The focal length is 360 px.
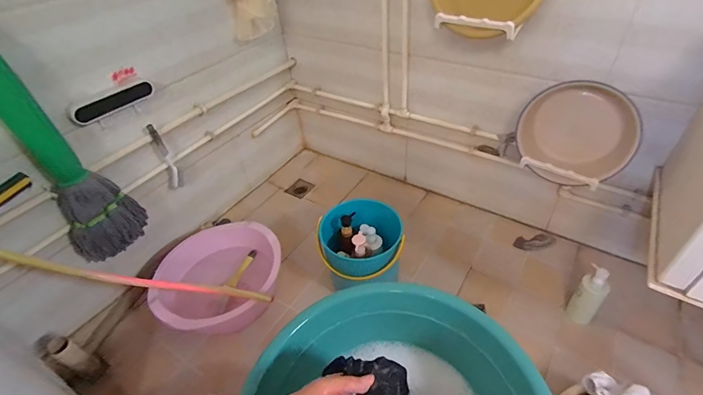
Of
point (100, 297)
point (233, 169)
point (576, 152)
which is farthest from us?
point (233, 169)

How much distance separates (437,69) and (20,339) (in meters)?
1.512

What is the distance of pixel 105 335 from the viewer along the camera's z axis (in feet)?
3.944

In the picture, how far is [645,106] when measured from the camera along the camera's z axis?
0.949 m

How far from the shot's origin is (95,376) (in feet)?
3.549

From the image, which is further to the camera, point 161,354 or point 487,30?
point 161,354

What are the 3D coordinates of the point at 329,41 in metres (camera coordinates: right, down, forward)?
(-0.088, -0.636, 1.460)

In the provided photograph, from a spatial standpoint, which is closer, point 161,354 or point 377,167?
point 161,354

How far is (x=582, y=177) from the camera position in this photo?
3.222ft

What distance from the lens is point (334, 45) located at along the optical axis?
57.85 inches

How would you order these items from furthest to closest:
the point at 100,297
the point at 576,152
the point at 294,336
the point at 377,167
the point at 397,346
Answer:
the point at 377,167, the point at 100,297, the point at 576,152, the point at 397,346, the point at 294,336

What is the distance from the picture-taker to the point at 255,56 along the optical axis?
56.81 inches

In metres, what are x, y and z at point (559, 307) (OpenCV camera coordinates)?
(0.666, 0.350, 1.151)

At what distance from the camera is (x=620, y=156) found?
99.5 cm

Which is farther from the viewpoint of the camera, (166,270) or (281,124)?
(281,124)

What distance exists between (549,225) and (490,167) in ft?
1.073

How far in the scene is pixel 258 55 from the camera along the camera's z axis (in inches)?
57.58

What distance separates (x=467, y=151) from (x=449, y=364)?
847mm

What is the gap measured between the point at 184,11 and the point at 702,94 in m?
1.461

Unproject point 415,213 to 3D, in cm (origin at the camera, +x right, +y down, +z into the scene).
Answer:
(26.5, 6.6, 149.3)

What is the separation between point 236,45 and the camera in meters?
1.350

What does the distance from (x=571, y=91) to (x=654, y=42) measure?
0.204 meters

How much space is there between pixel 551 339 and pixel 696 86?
2.541 ft
